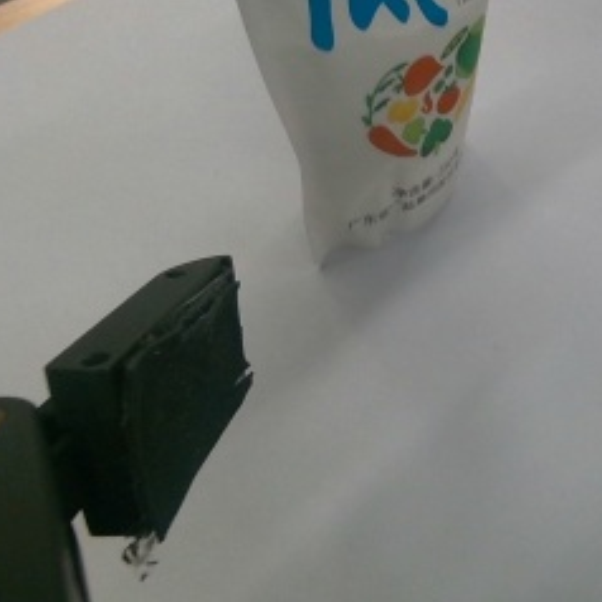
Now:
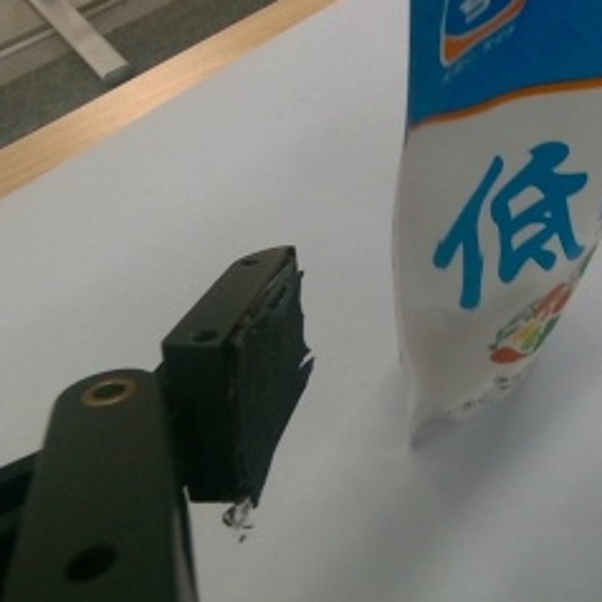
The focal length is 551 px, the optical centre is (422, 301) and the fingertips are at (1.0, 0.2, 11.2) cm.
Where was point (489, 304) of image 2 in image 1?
[346, 50]
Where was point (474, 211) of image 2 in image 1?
out of view
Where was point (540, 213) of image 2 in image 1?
out of view
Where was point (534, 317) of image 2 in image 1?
[408, 94]
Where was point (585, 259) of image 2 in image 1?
[455, 37]
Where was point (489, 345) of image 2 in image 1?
[361, 115]
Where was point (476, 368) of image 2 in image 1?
[355, 149]
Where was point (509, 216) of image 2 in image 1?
out of view
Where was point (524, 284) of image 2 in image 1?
[382, 35]
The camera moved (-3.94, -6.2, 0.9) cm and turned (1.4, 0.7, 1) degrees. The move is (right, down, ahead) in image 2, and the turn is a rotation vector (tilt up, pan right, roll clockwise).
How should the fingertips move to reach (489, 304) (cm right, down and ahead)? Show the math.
Match in image 1: (346, 50)
Lens distortion: small
With the camera's turn undone = (346, 50) rotated by (-1.4, -0.7, -1) degrees = (336, 67)
Shift in y = 67 − 304 = -237 px
Pixels from centre = 67 − 301 = -234 px
Depth = (focal length × move down − pixels from centre × move ahead) ÷ shift = (551 × (-6.2) − (-234) × 0.9) ÷ (-237) = (-3416.2 − (-210.6)) ÷ (-237) = -3205.6 ÷ (-237) = 13.5 cm
Right of the camera = (x − centre x) × depth ÷ focal length = (489 − 422) × 13.5 ÷ 551 = 1.6 cm
Down from the camera = (y − centre y) × depth ÷ focal length = (304 − 301) × 13.5 ÷ 551 = 0.1 cm
From the fingertips = (right, down, depth) − fingertips = (1.6, 0.1, 13.5) − (1.0, 0.2, 11.2) = (0.6, -0.1, 2.3) cm
Would closing now pinch that exact spot? no
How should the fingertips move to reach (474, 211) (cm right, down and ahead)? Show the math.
Match in image 1: out of view, so can't triangulate
Estimated depth ≈ 11.7 cm
Right of the camera = (x − centre x) × depth ÷ focal length = (474 − 422) × 11.7 ÷ 551 = 1.1 cm
Down from the camera = (y − centre y) × depth ÷ focal length = (211 − 301) × 11.7 ÷ 551 = -1.9 cm
From the fingertips = (right, down, depth) − fingertips = (1.1, -1.9, 11.7) − (1.0, 0.2, 11.2) = (0.1, -2.1, 0.5) cm
Would closing now pinch that exact spot? no
